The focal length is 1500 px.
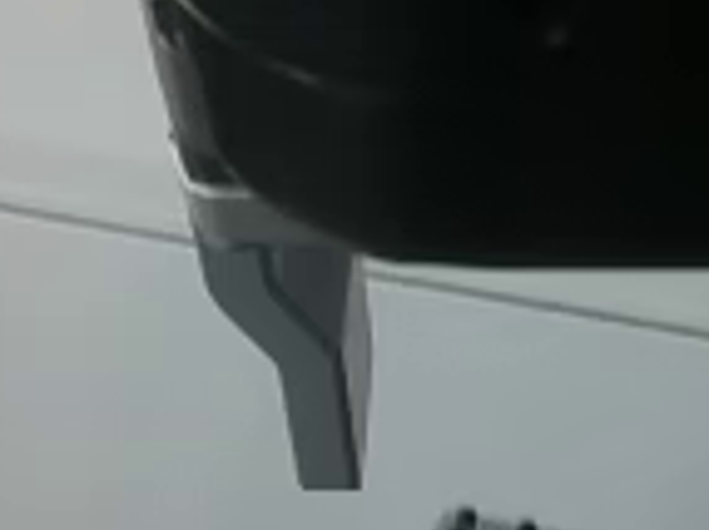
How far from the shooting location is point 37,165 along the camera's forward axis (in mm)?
1368

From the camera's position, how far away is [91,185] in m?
1.300

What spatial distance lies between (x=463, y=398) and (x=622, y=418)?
12.7 cm

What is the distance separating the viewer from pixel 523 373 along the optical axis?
1174mm

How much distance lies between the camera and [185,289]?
4.039ft

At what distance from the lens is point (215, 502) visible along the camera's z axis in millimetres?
1260

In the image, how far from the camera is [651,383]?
114.9 cm

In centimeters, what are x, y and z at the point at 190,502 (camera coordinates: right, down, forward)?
(-13.6, 19.9, 126.5)

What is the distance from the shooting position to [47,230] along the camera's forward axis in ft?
4.101

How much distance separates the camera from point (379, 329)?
1198 mm

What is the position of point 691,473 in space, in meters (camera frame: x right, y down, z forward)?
(0.263, 0.163, 1.153)

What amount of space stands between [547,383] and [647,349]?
0.274 feet

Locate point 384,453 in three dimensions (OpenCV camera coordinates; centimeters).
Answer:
(2.4, 15.3, 121.6)

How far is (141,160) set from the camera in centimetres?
146.5
